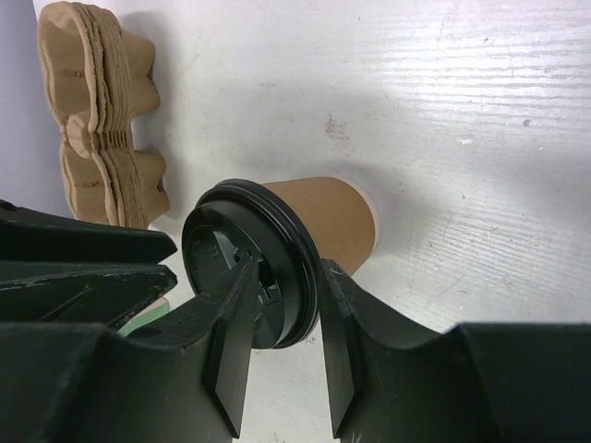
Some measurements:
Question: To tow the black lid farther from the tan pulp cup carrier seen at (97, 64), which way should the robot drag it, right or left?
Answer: right

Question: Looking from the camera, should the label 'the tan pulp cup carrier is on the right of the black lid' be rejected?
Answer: yes

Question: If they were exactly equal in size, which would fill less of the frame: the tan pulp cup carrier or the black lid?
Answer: the tan pulp cup carrier

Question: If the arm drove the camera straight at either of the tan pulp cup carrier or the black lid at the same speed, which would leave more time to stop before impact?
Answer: the tan pulp cup carrier

